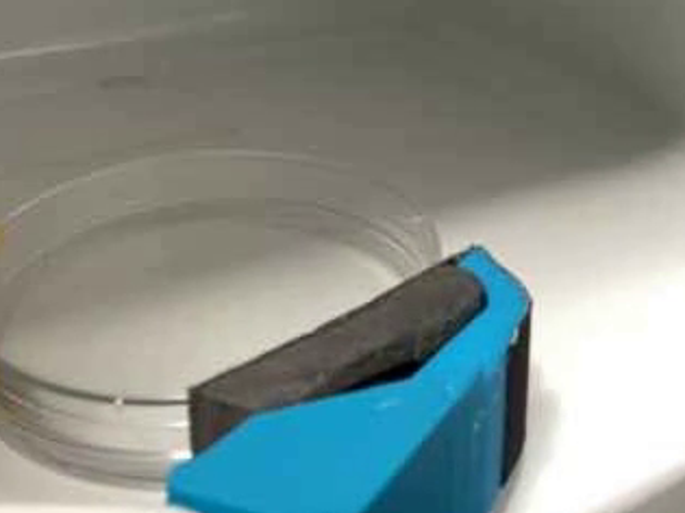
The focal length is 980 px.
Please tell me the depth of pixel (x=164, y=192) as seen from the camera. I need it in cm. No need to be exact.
Close to 22 cm.
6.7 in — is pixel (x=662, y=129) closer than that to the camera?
no
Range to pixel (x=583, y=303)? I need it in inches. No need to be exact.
Looks like 7 in.
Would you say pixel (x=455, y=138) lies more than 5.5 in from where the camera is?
yes
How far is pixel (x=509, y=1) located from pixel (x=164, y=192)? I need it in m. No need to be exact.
approx 0.15 m
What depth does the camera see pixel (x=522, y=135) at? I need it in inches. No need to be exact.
It's about 10 in away.
